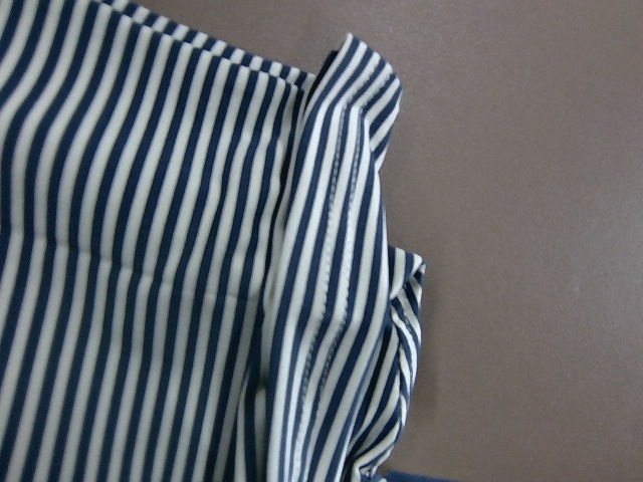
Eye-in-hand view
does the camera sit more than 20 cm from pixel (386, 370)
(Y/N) N
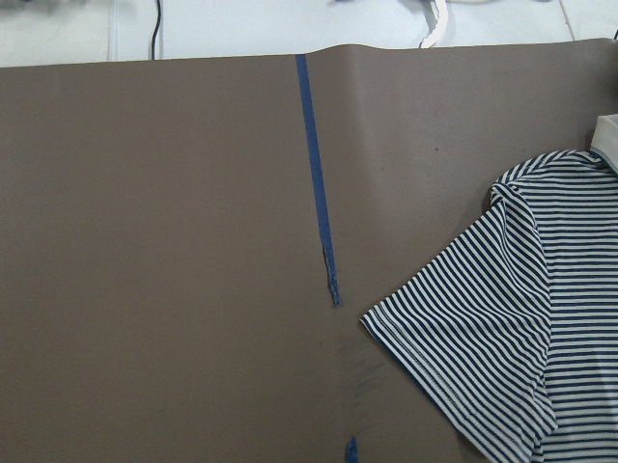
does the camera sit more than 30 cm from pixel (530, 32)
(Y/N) Y
